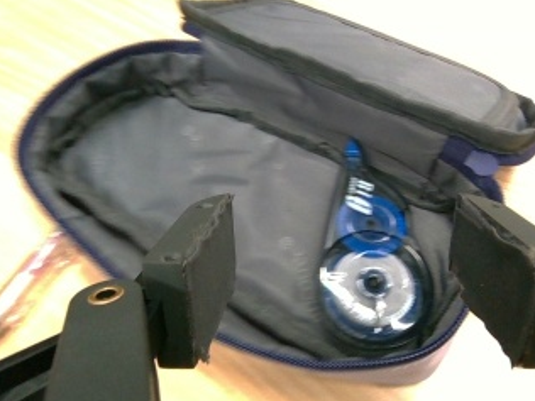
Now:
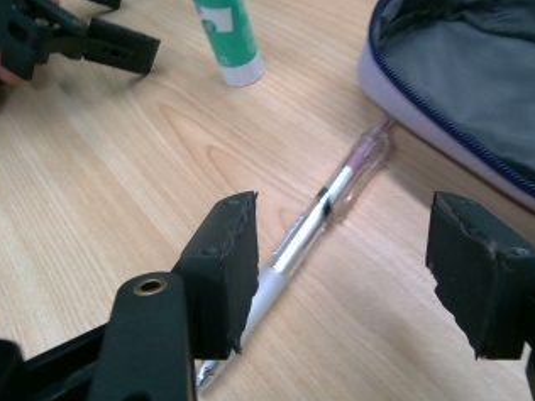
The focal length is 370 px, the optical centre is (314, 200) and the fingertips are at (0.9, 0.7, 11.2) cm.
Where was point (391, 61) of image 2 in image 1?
[75, 156]
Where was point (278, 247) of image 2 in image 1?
out of view
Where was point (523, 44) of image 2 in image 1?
[224, 119]
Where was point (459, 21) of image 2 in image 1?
[171, 97]
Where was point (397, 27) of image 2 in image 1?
[99, 112]
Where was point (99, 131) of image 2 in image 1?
out of view
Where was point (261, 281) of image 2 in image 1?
out of view
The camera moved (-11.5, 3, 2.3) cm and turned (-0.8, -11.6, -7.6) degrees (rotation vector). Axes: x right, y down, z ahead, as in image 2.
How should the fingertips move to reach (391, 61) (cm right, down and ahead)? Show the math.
In image 1: (75, 156)
Lens distortion: small
Corrected for the turn = (75, 156) rotated by (0.8, 11.6, 7.6) degrees = (177, 132)
Disparity in x = 177 - 391 = -214 px
Pixels from centre = 177 - 314 = -137 px
Depth = (focal length * move right - pixels from centre * move ahead) / disparity = (370 * (-11.5) - (-137) * 2.3) / (-214) = (-4255 - (-315.1)) / (-214) = -3939.9 / (-214) = 18.4 cm
Right of the camera = (x - centre x) * depth / focal length = (391 - 314) * 18.4 / 370 = 3.8 cm
Down from the camera = (y - centre y) * depth / focal length = (61 - 200) * 18.4 / 370 = -6.9 cm
Offset = (right, down, depth) - fingertips = (3.8, -6.9, 18.4) - (0.9, 0.7, 11.2) = (2.9, -7.6, 7.2) cm
If I closed now, would that point be between the fingertips? no
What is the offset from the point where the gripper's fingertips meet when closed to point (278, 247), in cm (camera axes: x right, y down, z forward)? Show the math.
In image 1: out of view, so can't triangulate
Depth ≈ 15.3 cm
Right of the camera = (x - centre x) * depth / focal length = (278 - 314) * 15.3 / 370 = -1.5 cm
Down from the camera = (y - centre y) * depth / focal length = (247 - 200) * 15.3 / 370 = 1.9 cm
Offset = (right, down, depth) - fingertips = (-1.5, 1.9, 15.3) - (0.9, 0.7, 11.2) = (-2.4, 1.2, 4.1) cm
If I closed now, would that point be between the fingertips? no
